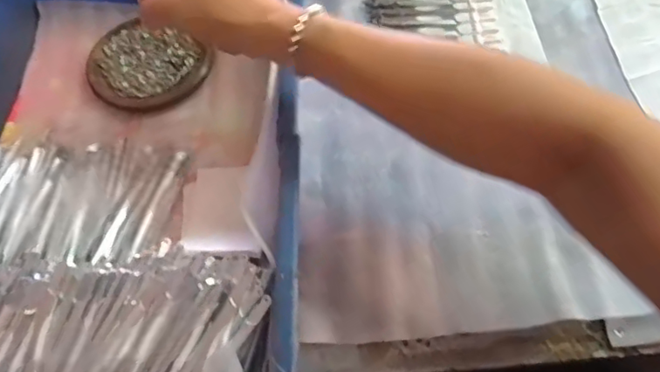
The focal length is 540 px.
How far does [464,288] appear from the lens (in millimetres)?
410

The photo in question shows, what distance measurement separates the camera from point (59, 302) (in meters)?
0.36

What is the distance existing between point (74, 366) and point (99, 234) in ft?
0.38

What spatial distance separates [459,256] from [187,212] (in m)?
0.23

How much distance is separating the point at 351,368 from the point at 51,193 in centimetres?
27.3

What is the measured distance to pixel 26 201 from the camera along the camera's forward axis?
1.471 feet

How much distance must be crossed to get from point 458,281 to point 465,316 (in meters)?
0.03

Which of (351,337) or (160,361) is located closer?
(160,361)

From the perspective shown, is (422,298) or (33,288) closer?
(33,288)

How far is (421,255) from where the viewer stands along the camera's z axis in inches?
16.76

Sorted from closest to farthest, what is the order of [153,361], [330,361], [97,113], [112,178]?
[153,361] < [330,361] < [112,178] < [97,113]

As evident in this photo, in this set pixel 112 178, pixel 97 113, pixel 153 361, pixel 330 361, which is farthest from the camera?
pixel 97 113

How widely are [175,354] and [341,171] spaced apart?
0.640 ft

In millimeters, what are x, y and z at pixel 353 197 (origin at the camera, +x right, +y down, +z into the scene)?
(21, 9, 456)

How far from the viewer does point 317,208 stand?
0.46 metres

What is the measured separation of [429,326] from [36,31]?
473 mm

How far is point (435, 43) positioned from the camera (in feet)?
1.01

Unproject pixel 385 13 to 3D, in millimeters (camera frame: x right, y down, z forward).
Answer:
(60, -184, 555)

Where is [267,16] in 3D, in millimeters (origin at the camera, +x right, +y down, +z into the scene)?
(-39, -109, 341)

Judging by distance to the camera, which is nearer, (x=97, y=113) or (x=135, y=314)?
(x=135, y=314)

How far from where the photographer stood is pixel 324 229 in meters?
0.44

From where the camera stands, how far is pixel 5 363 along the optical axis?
0.36m

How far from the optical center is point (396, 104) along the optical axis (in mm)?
336
